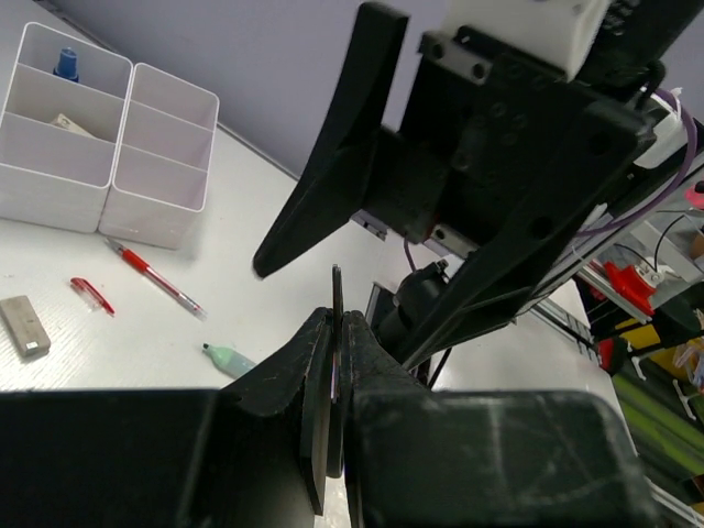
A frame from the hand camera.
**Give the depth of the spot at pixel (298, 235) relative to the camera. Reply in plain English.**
The spot at pixel (298, 235) is at a depth of 19.1 centimetres.

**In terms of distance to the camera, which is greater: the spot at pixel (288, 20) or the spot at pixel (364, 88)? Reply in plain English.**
Between the spot at pixel (288, 20) and the spot at pixel (364, 88), the object deeper in the scene is the spot at pixel (288, 20).

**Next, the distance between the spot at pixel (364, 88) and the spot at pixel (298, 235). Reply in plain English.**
As the crow flies, the spot at pixel (364, 88) to the spot at pixel (298, 235) is 6.8 centimetres.

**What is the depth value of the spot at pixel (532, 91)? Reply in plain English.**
The depth of the spot at pixel (532, 91) is 15.9 centimetres.

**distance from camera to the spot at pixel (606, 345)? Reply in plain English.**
The camera is separated from the spot at pixel (606, 345) by 96.9 centimetres.

